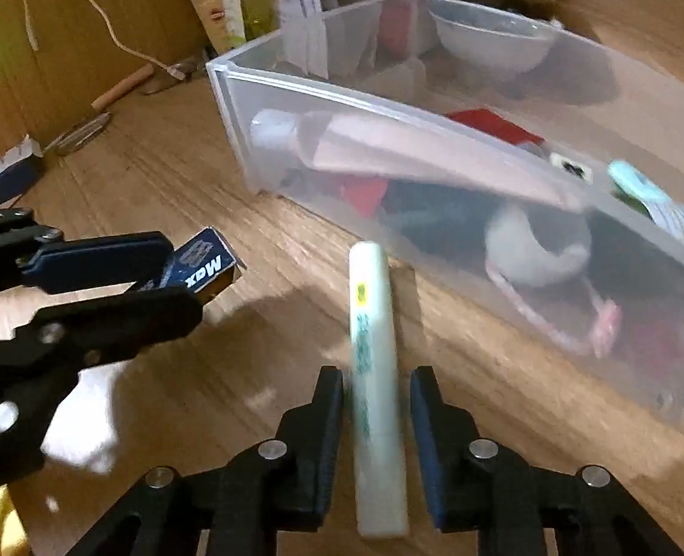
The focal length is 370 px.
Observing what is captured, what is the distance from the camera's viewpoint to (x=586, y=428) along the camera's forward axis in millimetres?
106

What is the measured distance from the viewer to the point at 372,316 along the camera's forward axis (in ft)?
0.418

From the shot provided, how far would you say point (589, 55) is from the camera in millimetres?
147

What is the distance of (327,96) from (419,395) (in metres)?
0.094

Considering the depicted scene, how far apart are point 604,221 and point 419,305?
3.32 inches

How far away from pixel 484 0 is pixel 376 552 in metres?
0.338

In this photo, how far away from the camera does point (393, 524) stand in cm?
9.0

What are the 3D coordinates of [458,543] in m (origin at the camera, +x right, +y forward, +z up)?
(0.036, 0.092, -0.085)

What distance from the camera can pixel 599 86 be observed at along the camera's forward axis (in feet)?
0.512

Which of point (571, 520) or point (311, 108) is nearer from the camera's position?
point (571, 520)

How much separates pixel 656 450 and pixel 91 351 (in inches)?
7.66

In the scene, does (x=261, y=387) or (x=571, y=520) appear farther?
(x=261, y=387)

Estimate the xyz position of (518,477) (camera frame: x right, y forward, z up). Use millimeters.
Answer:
(36, 62, -41)

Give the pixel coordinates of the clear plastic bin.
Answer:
[500,225]

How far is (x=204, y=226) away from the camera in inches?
7.33

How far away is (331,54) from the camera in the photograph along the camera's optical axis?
0.176 meters

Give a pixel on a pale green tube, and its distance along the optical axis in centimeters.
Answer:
(372, 370), 11.6 centimeters

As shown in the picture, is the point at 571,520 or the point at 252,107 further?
the point at 252,107

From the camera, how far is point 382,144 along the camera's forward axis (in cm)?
10.6
